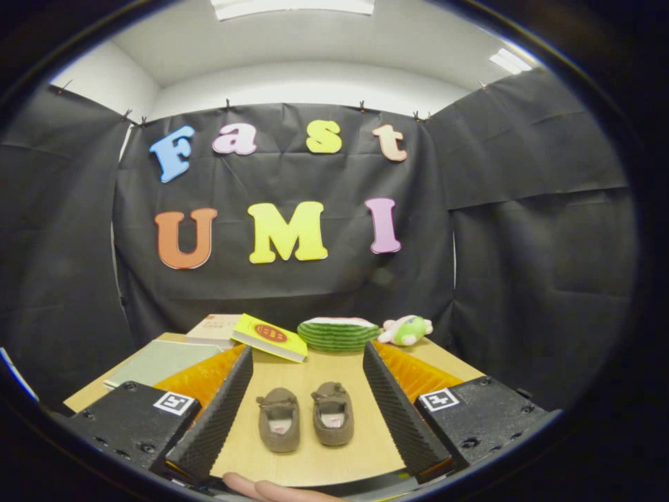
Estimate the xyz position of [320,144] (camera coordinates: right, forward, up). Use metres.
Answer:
(-0.054, 1.071, 0.650)

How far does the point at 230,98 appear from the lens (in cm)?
99.5

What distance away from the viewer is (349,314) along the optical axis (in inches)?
41.60

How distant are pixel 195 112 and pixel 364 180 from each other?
3.757ft

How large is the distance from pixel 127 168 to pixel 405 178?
1.58 m

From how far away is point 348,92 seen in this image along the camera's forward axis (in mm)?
1159

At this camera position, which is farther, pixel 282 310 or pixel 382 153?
pixel 382 153

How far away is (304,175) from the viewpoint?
3.423ft

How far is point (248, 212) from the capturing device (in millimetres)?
968

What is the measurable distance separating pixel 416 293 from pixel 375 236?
0.41m

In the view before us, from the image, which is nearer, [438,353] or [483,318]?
[438,353]

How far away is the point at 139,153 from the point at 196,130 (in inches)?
15.75

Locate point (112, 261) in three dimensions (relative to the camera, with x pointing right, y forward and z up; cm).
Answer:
(-110.3, 70.1, -5.4)

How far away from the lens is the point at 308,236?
1028 mm

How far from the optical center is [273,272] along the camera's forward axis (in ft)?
3.20

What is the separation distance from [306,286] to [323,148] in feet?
2.67

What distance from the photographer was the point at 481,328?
91.8cm

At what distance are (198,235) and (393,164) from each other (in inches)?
43.23

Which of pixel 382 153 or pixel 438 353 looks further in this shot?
pixel 382 153

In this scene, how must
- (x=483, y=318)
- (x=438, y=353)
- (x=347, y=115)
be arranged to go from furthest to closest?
(x=347, y=115), (x=483, y=318), (x=438, y=353)

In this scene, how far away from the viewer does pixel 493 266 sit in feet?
2.92

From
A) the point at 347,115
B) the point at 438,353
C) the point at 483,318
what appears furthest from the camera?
the point at 347,115

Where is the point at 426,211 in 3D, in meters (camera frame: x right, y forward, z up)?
(0.509, 1.136, 0.244)
